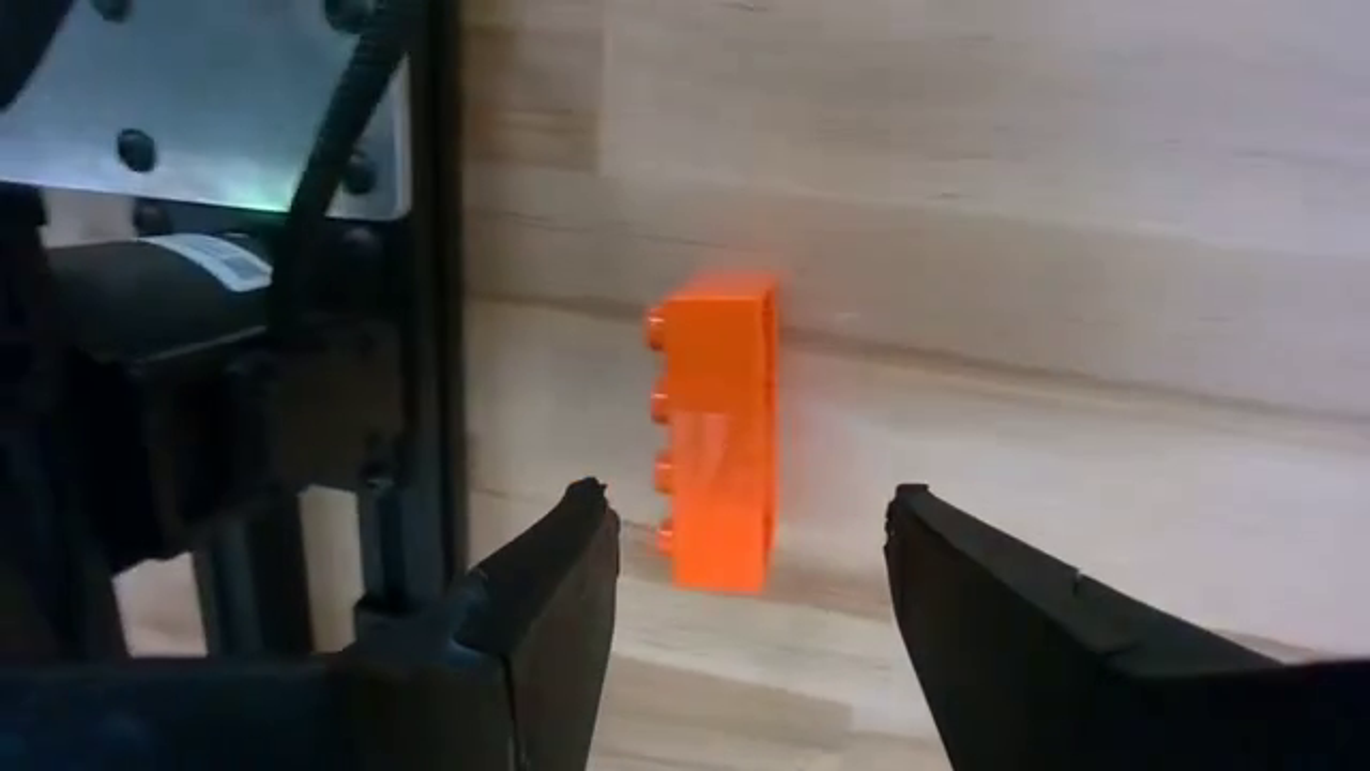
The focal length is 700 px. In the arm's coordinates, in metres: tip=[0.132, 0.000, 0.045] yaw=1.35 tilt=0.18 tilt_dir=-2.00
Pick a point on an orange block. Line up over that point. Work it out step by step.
Orange block: pixel (711, 328)
Spot straight below the gripper: (769, 440)
Offset right in the image ≈ -0.012 m
Offset up in the image ≈ 0.023 m
Image right, in the arm's axes = (cos(yaw), sin(yaw)) = (cos(1.35), sin(1.35)) = (0.219, 0.976)
Image up, in the arm's axes = (-sin(yaw), cos(yaw)) = (-0.976, 0.219)
Move = offset right × image right + offset up × image up = -0.012 × (0.219, 0.976) + 0.023 × (-0.976, 0.219) = (-0.025, -0.007) m
Target = tip + move = (0.132, 0.000) + (-0.025, -0.007) = (0.107, -0.007) m
Distance to move = √((-0.025)² + (-0.007)²) = 0.026 m
Lined up before moving (within 0.02 m)? 0.026 ≥ 0.02, so no
